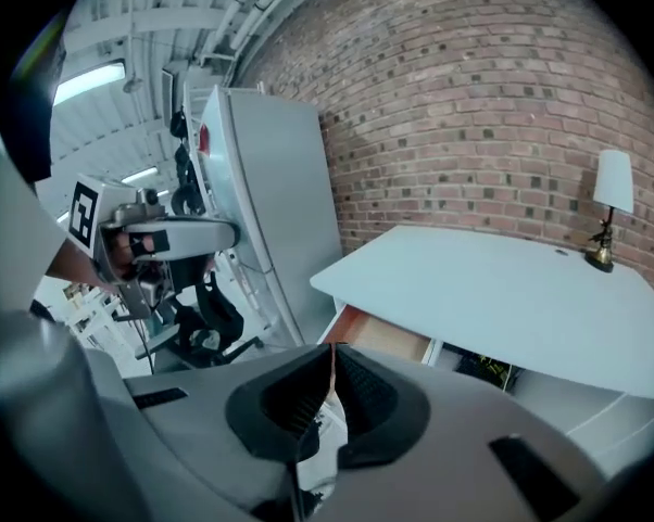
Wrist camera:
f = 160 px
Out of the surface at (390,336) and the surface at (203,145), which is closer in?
The surface at (390,336).
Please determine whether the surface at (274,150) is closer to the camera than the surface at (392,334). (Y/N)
N.
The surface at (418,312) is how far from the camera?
0.285 m.
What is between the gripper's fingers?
A crinkled white and dark packet or wrapper
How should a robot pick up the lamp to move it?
Grip it firmly by its dark stem or base rather than the shade, and keep it upright.
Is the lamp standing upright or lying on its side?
The lamp is standing upright.
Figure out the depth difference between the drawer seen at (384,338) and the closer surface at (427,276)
0.110 m.
